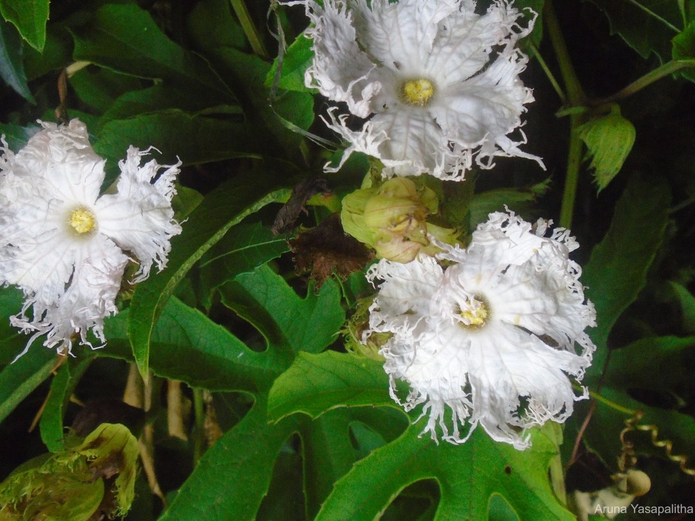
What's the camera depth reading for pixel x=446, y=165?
25.2 cm
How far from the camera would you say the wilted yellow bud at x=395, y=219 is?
24.7 cm
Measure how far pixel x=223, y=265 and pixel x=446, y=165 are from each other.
8.9 cm
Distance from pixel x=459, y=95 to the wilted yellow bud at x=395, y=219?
4.6 cm
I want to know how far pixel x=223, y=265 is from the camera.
29.9 cm
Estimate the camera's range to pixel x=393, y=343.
27.6 cm
